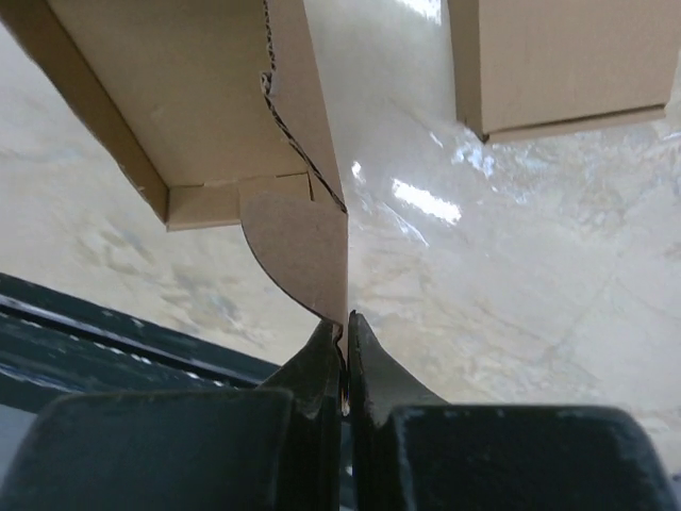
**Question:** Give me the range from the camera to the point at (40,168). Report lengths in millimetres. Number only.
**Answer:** 281

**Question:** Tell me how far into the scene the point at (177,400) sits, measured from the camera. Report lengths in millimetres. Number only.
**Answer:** 33

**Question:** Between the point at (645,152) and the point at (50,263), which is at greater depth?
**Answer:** point at (50,263)

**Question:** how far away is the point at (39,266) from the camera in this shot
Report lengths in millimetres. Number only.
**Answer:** 321

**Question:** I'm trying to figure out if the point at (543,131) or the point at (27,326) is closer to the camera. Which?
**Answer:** point at (543,131)

